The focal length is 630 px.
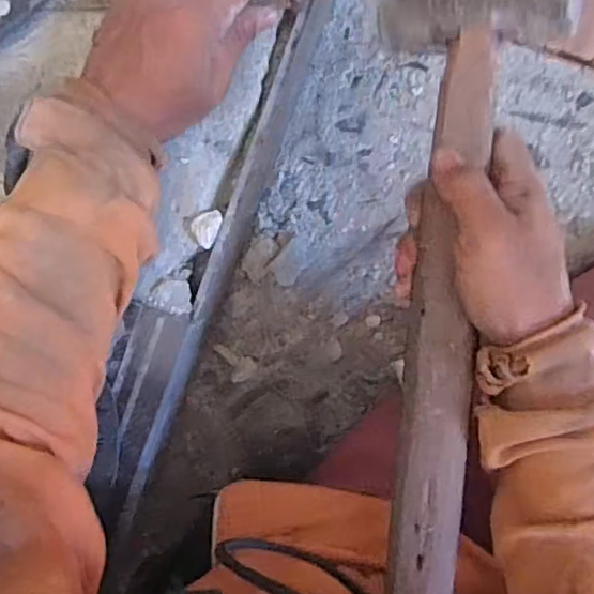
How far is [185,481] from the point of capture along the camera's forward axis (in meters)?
0.572

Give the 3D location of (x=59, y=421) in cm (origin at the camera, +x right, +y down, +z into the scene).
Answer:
(-13.2, 6.9, 34.1)

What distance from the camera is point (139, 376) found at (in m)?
0.400

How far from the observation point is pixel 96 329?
1.162ft

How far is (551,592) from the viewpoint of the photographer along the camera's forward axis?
32.9 cm

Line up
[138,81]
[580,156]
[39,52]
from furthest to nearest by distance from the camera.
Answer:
[580,156] > [39,52] > [138,81]

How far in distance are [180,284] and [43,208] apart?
10.0cm

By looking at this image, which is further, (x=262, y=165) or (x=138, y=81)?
(x=262, y=165)

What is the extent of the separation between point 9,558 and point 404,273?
0.239m

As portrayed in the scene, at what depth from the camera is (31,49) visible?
39.0cm

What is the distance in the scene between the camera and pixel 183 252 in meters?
0.405

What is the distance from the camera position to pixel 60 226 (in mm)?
337

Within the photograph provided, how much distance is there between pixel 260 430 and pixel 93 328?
0.855 feet

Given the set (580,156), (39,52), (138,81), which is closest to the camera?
(138,81)

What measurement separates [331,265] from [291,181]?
81 mm

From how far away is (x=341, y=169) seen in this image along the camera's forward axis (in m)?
0.554

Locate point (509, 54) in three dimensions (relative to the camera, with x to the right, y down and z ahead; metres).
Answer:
(0.175, -0.201, 0.539)

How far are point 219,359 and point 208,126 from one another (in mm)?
239

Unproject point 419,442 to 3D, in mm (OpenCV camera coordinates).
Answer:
(66, 79, 343)

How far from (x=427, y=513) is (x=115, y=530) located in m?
0.203

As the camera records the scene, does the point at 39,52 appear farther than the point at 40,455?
Yes

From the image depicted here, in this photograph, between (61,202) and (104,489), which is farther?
(104,489)

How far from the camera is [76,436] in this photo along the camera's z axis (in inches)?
13.89
